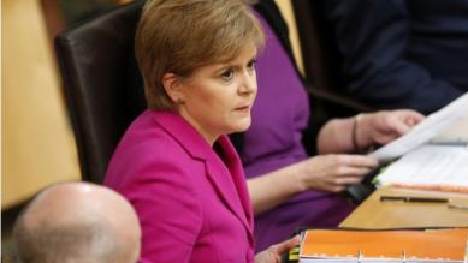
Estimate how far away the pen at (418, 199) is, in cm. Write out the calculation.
Edge pixels: (379, 198), (449, 200)
Physical size across the view ≈ 12.1 cm
Size in the image = √((449 − 379)² + (200 − 198)²) = 70 px
Focal length ≈ 3230 px
Depth = focal length × physical size ÷ size in the image = 3230 × 12.1 ÷ 70 = 558.3 cm
